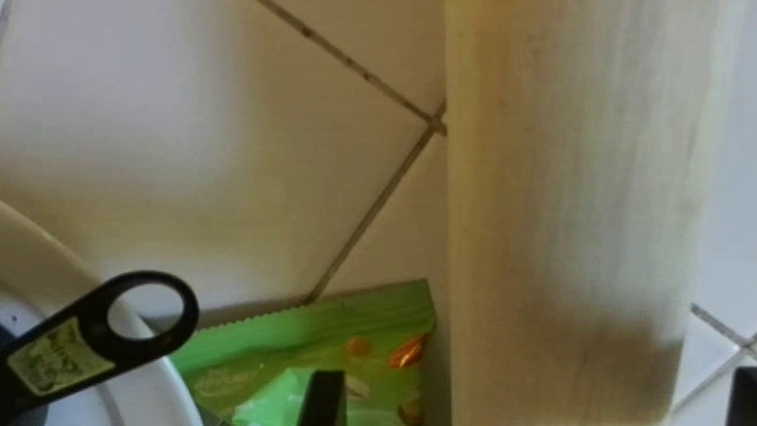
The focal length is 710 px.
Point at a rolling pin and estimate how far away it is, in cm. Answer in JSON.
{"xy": [592, 35], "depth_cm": 11.6}
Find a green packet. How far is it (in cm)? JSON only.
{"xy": [250, 360], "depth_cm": 22.2}
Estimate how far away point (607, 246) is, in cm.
13.3
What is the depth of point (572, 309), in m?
0.14
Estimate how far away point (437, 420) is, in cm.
23.3
